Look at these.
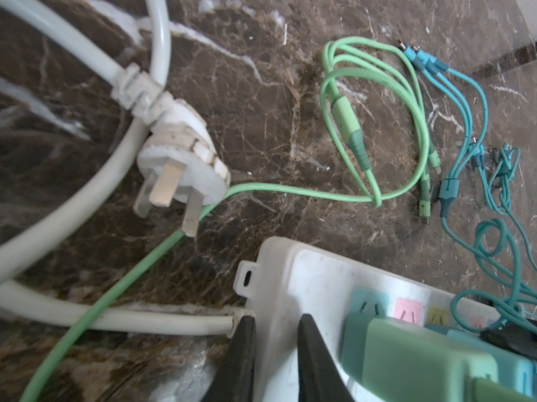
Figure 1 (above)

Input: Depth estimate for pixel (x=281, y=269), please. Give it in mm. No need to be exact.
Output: 95
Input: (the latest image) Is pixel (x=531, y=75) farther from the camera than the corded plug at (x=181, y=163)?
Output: Yep
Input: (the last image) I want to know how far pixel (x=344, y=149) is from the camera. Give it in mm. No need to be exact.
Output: 152
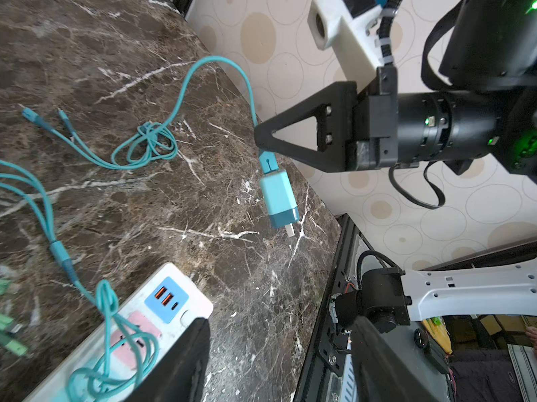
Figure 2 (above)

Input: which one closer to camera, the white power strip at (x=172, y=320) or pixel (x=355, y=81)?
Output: pixel (x=355, y=81)
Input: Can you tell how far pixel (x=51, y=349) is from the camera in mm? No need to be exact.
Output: 204
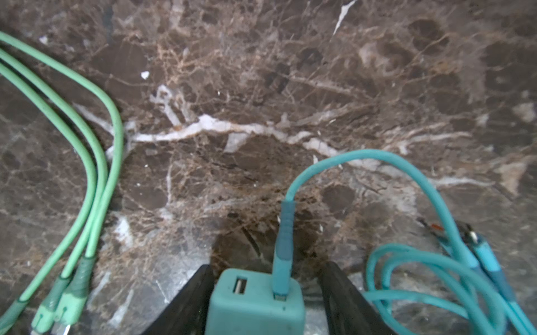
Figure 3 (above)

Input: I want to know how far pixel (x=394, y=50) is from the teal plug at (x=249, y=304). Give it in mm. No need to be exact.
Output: 124
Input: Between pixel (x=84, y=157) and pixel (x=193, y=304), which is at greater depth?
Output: pixel (x=84, y=157)
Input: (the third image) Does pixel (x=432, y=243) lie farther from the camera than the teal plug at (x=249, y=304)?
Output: Yep
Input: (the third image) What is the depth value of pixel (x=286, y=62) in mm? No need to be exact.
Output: 92
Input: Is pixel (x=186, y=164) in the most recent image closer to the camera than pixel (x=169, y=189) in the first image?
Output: Nope
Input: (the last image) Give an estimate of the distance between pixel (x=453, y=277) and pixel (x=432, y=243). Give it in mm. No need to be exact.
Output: 15
